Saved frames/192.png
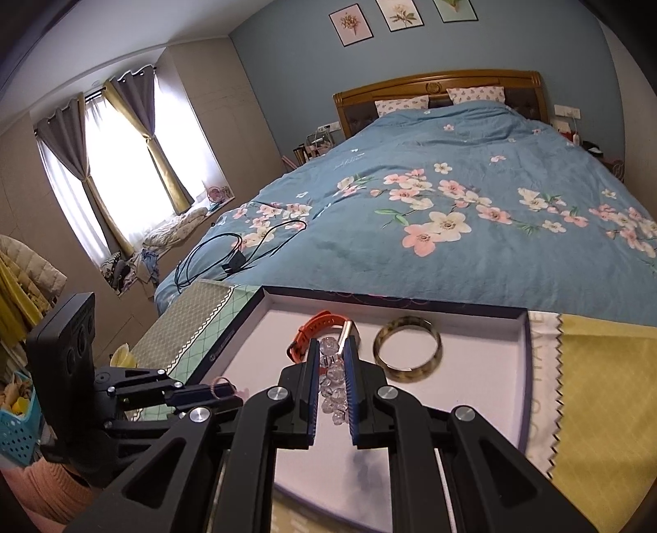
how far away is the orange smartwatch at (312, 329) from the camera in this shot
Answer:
10.1 inches
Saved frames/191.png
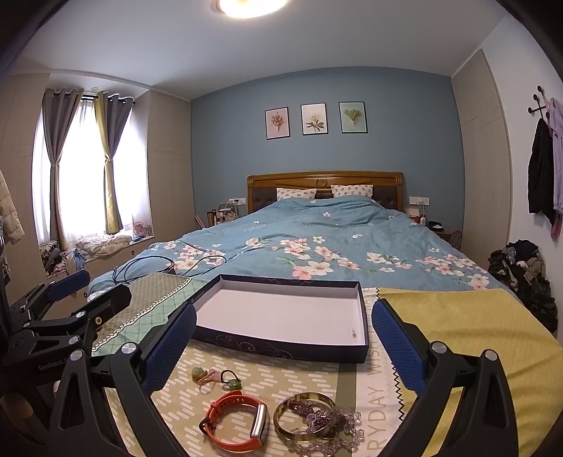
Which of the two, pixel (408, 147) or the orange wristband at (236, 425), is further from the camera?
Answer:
Pixel (408, 147)
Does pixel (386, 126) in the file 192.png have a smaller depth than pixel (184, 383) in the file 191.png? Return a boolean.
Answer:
False
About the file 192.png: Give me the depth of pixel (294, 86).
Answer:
77.5 inches
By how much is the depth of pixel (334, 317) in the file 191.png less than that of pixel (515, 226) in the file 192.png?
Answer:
2.4 inches
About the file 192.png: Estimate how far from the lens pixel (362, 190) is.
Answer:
24.9 inches
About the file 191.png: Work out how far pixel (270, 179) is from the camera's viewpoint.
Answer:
97.2 inches
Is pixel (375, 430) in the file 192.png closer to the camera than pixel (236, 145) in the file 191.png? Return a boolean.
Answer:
True
